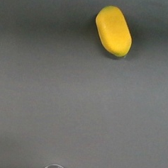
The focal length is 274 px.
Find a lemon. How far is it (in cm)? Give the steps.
Location: (113, 31)
Edges: (104, 7), (122, 56)
Apparent size = sqrt((122 - 104)^2 + (56 - 7)^2) = 52 px
Physical size ≈ 8.5 cm
Depth = focal length * physical size / apparent size = 274 * 8.5 / 52 = 44.8 cm
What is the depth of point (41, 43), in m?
0.492
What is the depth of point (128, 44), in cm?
44.8
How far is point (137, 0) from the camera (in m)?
0.478
